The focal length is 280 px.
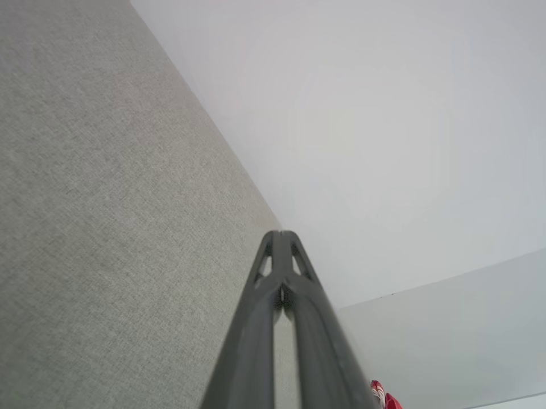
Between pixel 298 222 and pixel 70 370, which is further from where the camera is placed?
pixel 298 222

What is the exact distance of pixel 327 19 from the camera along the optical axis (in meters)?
0.48

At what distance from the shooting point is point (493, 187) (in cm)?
58.7

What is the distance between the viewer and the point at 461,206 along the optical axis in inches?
24.82

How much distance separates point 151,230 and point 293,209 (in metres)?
0.52

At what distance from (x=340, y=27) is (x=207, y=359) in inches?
21.07

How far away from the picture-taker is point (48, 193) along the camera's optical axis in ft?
0.54

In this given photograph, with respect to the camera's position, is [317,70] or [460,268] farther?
[460,268]

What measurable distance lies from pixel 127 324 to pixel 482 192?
70.4 centimetres

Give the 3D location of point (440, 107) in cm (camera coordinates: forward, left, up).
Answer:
(51.1, -31.8, 18.4)

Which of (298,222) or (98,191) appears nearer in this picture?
(98,191)

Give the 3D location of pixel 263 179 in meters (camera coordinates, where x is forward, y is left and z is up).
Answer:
(0.678, 0.024, 0.060)

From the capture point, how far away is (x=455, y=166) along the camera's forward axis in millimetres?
575

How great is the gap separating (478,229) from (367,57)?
19.42 inches

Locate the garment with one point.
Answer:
(385, 397)

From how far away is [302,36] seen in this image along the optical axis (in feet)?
1.63

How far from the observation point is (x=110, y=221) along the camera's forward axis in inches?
7.65

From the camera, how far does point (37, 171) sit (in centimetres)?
16.4
